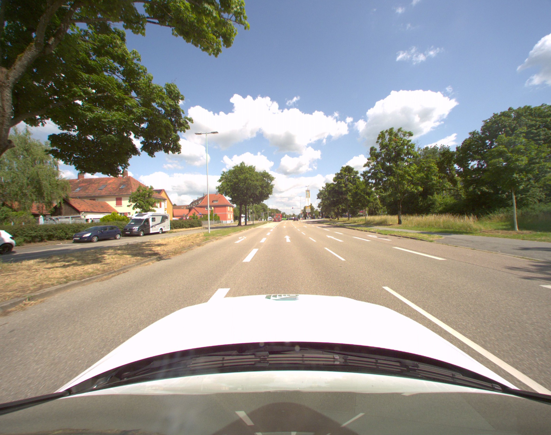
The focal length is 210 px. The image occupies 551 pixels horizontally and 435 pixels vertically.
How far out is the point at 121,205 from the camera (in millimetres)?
36188

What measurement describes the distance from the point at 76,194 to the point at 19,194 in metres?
15.0

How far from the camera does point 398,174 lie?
91.0 feet

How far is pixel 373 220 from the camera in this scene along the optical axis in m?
34.4

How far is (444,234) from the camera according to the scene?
14882mm

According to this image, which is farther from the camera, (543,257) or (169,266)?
(543,257)

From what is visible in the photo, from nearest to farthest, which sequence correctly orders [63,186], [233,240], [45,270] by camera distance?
1. [45,270]
2. [233,240]
3. [63,186]

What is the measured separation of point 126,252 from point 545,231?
79.7 feet

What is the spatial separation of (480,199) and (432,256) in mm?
29107

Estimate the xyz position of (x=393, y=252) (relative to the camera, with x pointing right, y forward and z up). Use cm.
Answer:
(492, 887, -153)

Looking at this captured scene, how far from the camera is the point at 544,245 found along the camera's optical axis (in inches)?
357

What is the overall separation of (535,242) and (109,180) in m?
55.2

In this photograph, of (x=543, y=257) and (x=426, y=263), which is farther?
(x=543, y=257)

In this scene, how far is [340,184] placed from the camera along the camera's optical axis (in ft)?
147

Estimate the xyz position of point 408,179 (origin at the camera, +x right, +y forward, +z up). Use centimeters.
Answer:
(1540, 2457, 430)

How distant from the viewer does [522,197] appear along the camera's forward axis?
76.4 feet

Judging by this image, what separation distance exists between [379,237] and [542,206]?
21.8 metres

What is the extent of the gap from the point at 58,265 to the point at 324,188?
2305 inches

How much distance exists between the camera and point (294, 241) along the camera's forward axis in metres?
13.2

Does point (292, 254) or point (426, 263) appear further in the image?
point (292, 254)

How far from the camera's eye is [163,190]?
6225cm

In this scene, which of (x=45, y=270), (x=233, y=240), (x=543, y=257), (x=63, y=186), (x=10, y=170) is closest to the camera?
(x=45, y=270)

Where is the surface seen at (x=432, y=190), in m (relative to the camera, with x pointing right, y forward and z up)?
(32.92, 44.43, 5.53)
